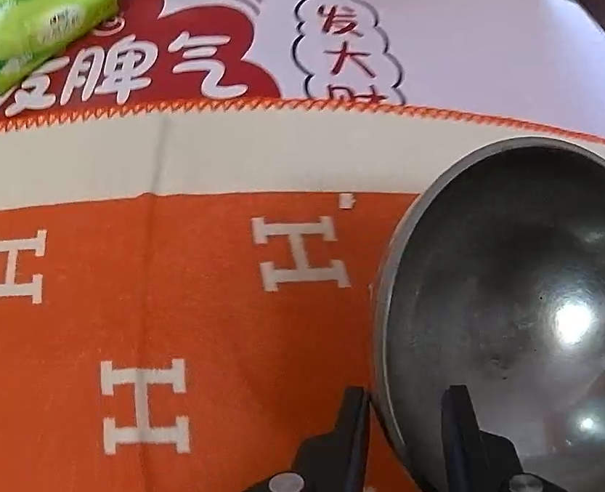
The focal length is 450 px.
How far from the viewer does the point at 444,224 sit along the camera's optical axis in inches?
4.78

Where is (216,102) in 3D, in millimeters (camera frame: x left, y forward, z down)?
(61, 291, -97)

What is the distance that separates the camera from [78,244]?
230mm

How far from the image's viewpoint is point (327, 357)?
0.711 ft

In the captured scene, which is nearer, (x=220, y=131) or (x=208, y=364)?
(x=208, y=364)

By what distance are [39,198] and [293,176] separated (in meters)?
0.161

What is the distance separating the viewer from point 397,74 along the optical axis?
0.334 metres

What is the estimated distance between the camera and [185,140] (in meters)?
0.272

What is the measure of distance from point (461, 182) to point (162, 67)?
269 mm

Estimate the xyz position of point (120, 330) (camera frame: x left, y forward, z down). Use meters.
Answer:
(0.093, 0.211, 0.039)

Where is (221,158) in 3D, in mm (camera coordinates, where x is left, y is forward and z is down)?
(50, 268, -53)

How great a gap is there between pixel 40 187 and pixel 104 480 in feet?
0.570

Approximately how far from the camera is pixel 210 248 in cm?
23.8

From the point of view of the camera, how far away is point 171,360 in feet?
0.678

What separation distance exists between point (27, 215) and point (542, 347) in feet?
0.902

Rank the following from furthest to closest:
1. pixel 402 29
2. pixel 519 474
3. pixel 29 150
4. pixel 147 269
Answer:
pixel 402 29
pixel 29 150
pixel 147 269
pixel 519 474

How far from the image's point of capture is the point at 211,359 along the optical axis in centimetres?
21.0

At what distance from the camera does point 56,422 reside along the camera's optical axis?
18.3 cm

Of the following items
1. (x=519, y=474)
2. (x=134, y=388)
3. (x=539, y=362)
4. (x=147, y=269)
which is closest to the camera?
(x=519, y=474)

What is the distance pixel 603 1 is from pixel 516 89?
2763 mm

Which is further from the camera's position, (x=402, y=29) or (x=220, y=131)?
(x=402, y=29)

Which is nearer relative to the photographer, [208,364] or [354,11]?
[208,364]

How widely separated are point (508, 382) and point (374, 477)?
9.5 cm
